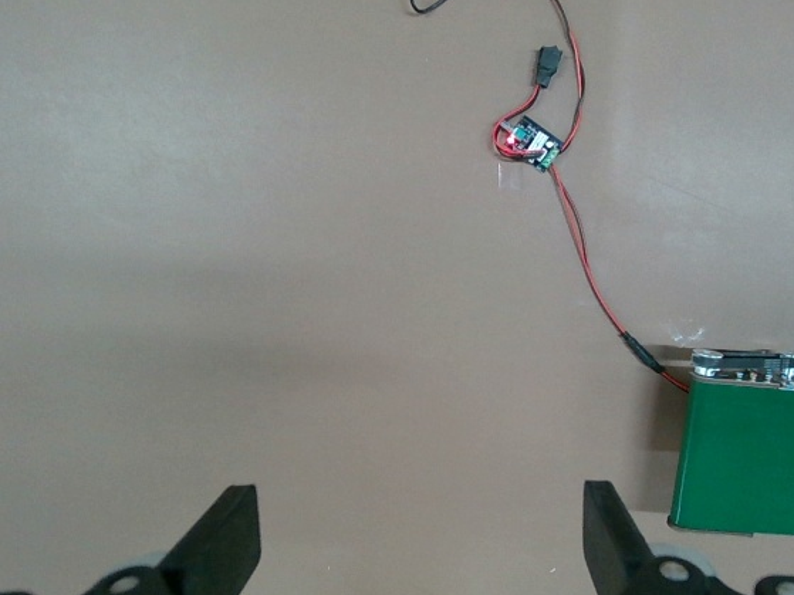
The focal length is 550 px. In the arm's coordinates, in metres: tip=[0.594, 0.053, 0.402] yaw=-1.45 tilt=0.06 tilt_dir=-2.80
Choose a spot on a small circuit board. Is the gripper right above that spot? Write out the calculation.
Small circuit board: pixel (529, 135)
Going straight down, the gripper lands at: (443, 289)
Offset right in the picture ≈ 0.088 m
Offset up in the picture ≈ 0.153 m
Picture right, in the arm's axes = (cos(yaw), sin(yaw)) = (cos(-1.45), sin(-1.45)) = (0.121, -0.993)
Picture up, in the arm's axes = (-sin(yaw), cos(yaw)) = (0.993, 0.121)
Move = offset right × picture right + offset up × picture up = 0.088 × (0.121, -0.993) + 0.153 × (0.993, 0.121) = (0.163, -0.069) m
Goal = tip + move = (0.594, 0.053) + (0.163, -0.069) = (0.757, -0.016) m
Length of the move = √(0.163² + (-0.069)²) = 0.177 m
Lined up (within 0.02 m)? 0.177 ≥ 0.02, so no
